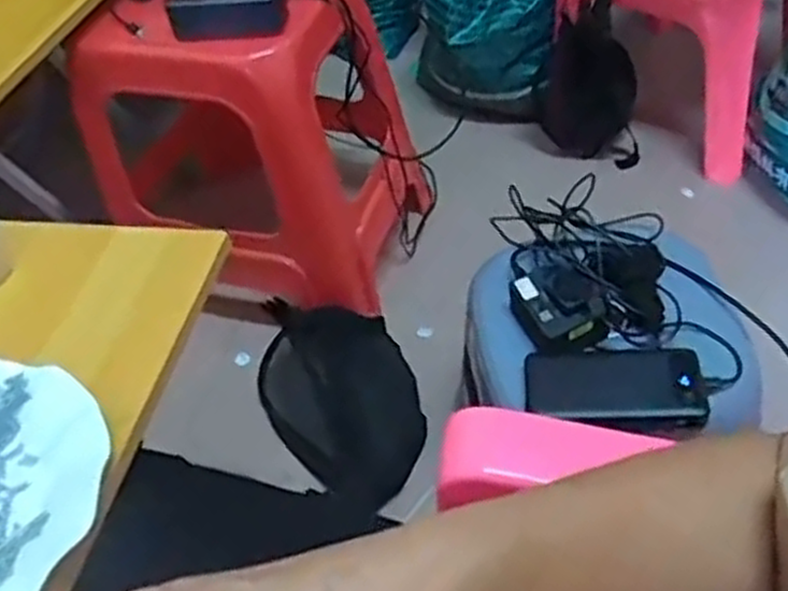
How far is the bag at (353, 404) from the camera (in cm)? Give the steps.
Edge pixels: (345, 307), (345, 500)
Actual span ≈ 26.5 cm
Span in the image = 500 - 307 = 193 px
Focal length ≈ 790 px
Depth = focal length * actual span / span in the image = 790 * 26.5 / 193 = 108.5 cm
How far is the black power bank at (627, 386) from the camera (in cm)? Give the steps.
Edge pixels: (526, 397), (705, 390)
Actual span ≈ 16.4 cm
Span in the image = sqrt((705 - 526)^2 + (397 - 390)^2) = 179 px
Depth = focal length * actual span / span in the image = 790 * 16.4 / 179 = 72.4 cm
